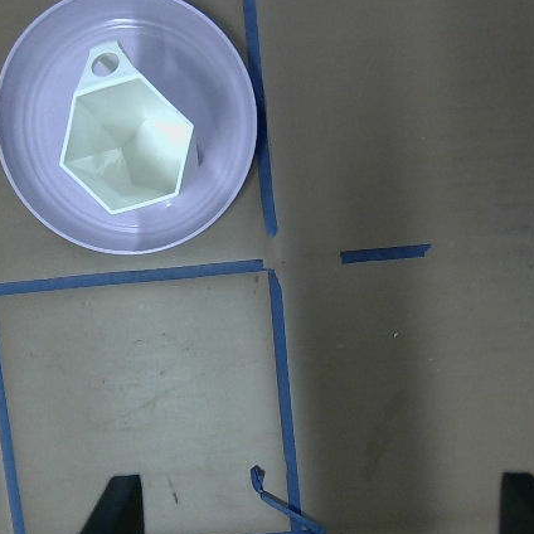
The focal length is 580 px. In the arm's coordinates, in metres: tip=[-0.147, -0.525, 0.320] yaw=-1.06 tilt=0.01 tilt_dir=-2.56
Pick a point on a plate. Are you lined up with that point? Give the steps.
Plate: pixel (170, 40)
Spot straight below the gripper: (294, 296)
Offset right in the picture ≈ -0.095 m
Offset up in the picture ≈ 0.202 m
Picture right, in the arm's axes = (cos(yaw), sin(yaw)) = (cos(-1.06), sin(-1.06)) = (0.489, -0.872)
Picture up, in the arm's axes = (-sin(yaw), cos(yaw)) = (0.872, 0.489)
Move = offset right × picture right + offset up × picture up = -0.095 × (0.489, -0.872) + 0.202 × (0.872, 0.489) = (0.130, 0.182) m
Target = tip + move = (-0.147, -0.525) + (0.130, 0.182) = (-0.017, -0.343) m
Distance to move = √(0.130² + 0.182²) = 0.224 m
Lined up (within 0.02 m)? 0.224 ≥ 0.02, so no
